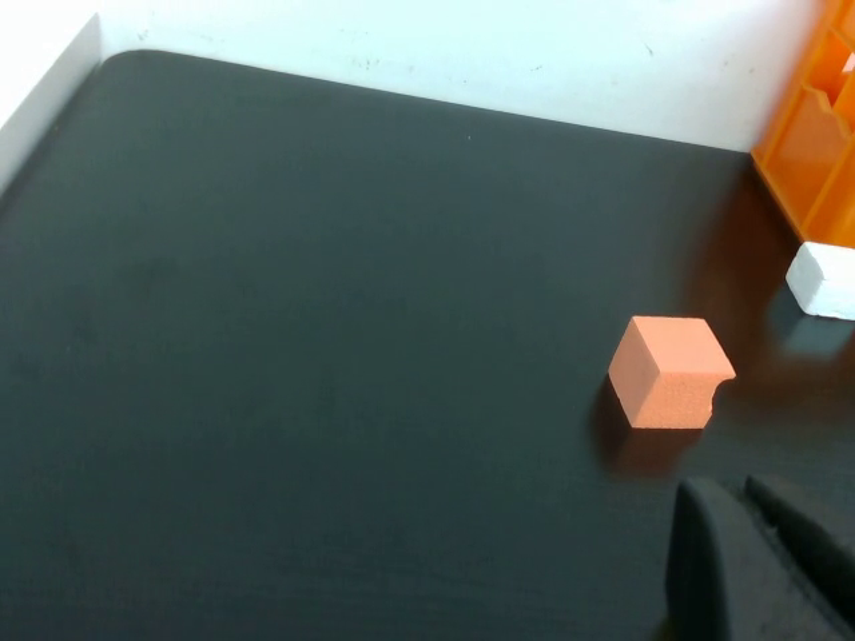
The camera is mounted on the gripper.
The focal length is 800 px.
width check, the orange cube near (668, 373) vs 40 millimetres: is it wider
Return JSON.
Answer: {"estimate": true}
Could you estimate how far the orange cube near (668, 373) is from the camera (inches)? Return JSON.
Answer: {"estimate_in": 14.4}
